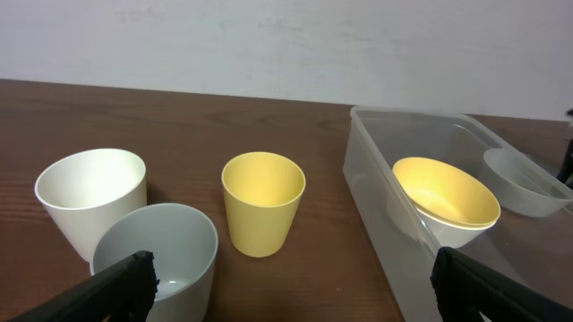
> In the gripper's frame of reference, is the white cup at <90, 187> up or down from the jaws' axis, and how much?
66 mm down.
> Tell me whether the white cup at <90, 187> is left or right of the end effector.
Left.
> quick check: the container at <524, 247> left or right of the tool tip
Right.
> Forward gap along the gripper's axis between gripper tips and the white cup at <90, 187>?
157 mm.
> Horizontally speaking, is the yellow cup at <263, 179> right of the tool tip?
No.
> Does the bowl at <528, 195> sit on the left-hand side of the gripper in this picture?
No.
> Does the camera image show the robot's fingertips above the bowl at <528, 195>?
No.
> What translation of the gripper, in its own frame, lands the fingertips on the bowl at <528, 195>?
256 mm right, then 95 mm down, then 190 mm forward.
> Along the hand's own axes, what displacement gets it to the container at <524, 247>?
263 mm right, then 154 mm down, then 176 mm forward.
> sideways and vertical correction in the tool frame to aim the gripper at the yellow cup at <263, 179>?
26 mm left, then 77 mm down.
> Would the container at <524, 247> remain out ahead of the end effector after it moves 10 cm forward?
Yes.
